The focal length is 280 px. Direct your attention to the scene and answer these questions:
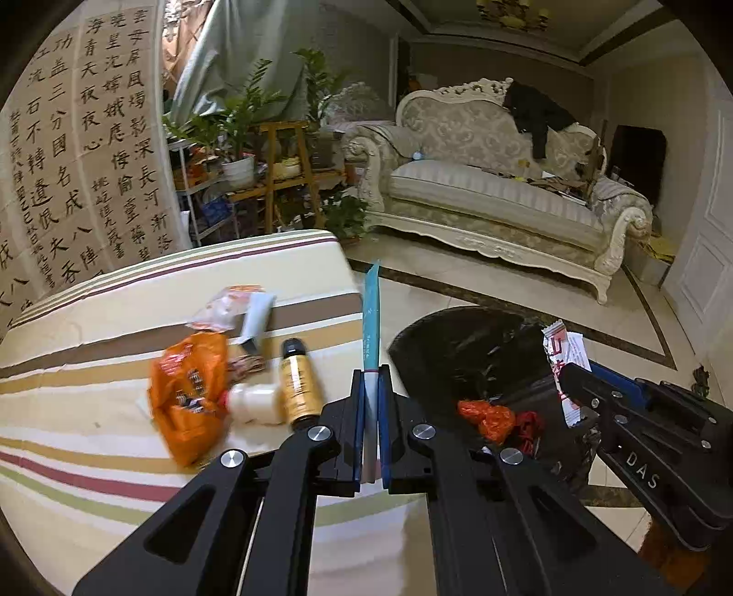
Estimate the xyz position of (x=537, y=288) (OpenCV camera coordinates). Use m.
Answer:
(0.934, -0.112, 1.366)

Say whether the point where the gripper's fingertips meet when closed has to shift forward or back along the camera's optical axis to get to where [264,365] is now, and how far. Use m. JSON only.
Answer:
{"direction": "forward", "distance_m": 0.064}

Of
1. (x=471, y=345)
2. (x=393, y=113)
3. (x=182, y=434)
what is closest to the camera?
(x=182, y=434)

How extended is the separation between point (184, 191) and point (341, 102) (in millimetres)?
2405

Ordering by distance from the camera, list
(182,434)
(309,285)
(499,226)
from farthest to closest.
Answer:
(499,226)
(309,285)
(182,434)

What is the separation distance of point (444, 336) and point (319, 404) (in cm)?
25.7

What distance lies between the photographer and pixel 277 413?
153mm

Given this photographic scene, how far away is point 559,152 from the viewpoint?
138.5 cm

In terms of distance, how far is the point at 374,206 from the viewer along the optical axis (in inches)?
62.17

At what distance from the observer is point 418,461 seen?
0.231 ft

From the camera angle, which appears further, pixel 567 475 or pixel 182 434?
pixel 567 475

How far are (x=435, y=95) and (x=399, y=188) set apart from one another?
1052mm

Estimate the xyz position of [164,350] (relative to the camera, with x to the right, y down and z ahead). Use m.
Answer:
(-0.188, 0.038, 0.204)

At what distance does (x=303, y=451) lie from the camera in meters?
0.07

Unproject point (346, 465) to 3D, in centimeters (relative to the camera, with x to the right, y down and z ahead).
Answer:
(-0.7, 4.4, 7.0)

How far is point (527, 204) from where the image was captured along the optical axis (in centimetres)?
119.5

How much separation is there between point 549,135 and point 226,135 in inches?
77.71

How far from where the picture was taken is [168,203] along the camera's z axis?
0.80 meters

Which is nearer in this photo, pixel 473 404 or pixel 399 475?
pixel 399 475

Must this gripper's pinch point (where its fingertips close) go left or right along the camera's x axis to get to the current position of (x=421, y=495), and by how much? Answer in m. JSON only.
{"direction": "right", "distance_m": 0.029}

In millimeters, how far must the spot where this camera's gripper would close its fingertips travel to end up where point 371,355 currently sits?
17

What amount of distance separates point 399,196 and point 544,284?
0.98 meters

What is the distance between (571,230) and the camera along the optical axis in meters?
1.14

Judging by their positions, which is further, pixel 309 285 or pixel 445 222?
pixel 445 222

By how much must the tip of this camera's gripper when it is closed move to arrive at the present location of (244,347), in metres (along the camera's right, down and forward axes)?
(-0.089, -0.007, 0.055)

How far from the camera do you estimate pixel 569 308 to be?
1.24 meters

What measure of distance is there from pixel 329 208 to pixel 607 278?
1642 millimetres
